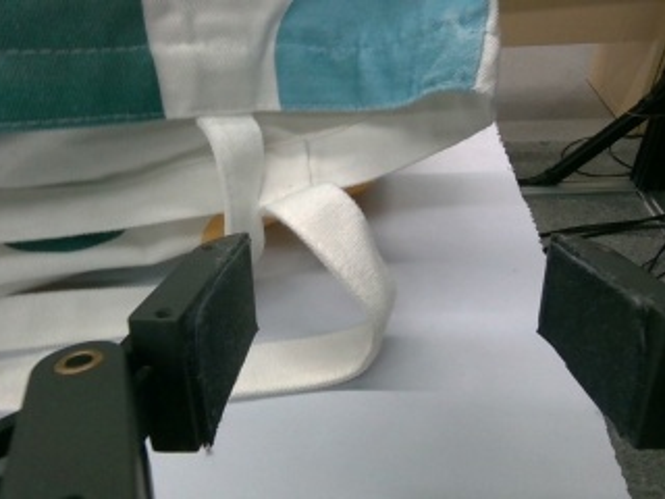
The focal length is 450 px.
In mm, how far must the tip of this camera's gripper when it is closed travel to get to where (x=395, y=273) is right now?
92

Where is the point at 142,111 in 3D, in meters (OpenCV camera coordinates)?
(-0.065, -0.048, 0.162)

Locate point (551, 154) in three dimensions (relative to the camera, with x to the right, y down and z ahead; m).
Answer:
(0.760, -0.328, 1.499)

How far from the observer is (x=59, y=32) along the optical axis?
0.15 meters

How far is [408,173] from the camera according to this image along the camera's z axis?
261 millimetres

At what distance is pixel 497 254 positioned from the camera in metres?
0.20

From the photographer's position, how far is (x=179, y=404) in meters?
0.07

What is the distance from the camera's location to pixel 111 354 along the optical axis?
0.227 feet

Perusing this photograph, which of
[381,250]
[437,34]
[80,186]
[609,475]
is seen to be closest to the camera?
[609,475]

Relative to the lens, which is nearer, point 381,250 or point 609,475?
point 609,475

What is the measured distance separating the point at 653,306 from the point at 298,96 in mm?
145

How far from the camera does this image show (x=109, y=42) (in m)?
0.15

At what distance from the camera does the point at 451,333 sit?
171 millimetres

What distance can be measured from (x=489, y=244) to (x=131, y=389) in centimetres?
17.7

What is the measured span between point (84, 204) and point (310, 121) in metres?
0.09

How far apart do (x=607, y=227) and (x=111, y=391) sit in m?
1.39

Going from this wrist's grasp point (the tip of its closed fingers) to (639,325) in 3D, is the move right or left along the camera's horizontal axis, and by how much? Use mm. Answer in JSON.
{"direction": "right", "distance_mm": 31}

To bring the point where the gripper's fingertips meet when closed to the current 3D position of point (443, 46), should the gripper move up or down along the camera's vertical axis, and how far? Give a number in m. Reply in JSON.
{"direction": "up", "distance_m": 0.075}

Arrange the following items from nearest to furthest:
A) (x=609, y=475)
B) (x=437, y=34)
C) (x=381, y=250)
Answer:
(x=609, y=475)
(x=437, y=34)
(x=381, y=250)

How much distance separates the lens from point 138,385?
0.07 meters

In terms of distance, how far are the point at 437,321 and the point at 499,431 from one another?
0.05 metres

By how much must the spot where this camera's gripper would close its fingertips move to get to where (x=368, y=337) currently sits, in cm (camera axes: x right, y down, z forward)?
(-0.5, 2.7, 5.7)

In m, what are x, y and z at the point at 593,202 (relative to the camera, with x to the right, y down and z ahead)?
(0.780, -0.140, 1.280)

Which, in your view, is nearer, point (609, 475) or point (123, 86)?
point (609, 475)

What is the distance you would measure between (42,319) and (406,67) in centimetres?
17.8

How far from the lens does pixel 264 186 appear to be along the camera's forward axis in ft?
0.60
